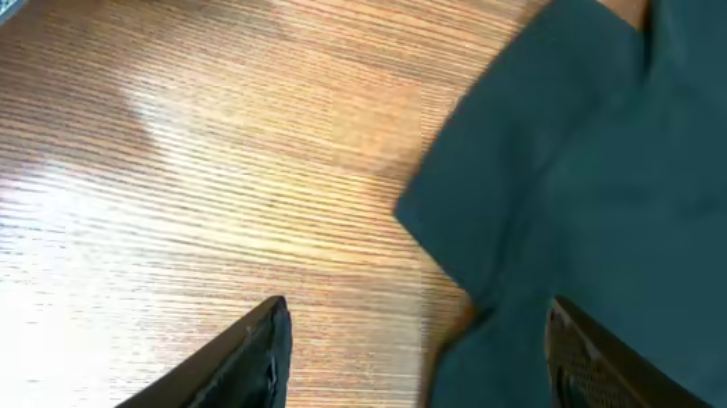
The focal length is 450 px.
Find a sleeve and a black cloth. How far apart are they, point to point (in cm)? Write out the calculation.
Sleeve: pixel (567, 67), depth ≈ 25.7 cm
Black cloth: pixel (638, 183), depth ≈ 27.2 cm
Gap in the image plane ≈ 8.3 cm
Depth gap = 27.2 - 25.7 = 1.5 cm
Total distance = √(gap in the image plane² + depth gap²) = √(8.3² + 1.5²) = 8.4 cm
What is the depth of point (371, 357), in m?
0.228
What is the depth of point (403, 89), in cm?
22.7
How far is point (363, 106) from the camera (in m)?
0.221
